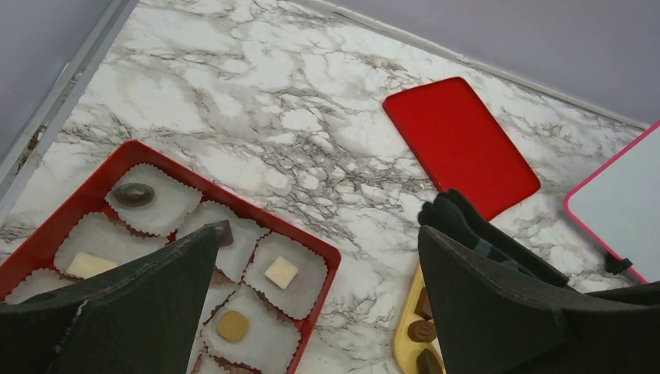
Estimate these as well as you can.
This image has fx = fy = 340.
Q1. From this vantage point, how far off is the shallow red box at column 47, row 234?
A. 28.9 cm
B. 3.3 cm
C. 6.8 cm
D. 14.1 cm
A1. A

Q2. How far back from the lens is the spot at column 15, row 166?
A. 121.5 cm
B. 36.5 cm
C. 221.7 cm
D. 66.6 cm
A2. B

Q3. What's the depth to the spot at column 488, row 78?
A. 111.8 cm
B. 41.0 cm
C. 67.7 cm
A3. C

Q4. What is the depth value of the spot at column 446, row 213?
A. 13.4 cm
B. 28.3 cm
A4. B

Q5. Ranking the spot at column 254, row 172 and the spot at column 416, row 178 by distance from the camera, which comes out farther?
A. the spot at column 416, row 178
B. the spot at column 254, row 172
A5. A

